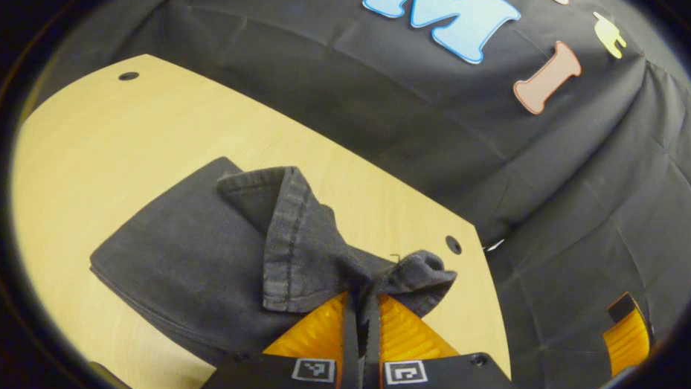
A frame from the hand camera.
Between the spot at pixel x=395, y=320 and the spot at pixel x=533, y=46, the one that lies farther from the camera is the spot at pixel x=533, y=46.
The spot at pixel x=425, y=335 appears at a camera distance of 83 mm.
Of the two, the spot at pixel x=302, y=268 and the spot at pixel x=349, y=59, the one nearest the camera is the spot at pixel x=302, y=268.
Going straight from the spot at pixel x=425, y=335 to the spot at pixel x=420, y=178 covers 705 mm.
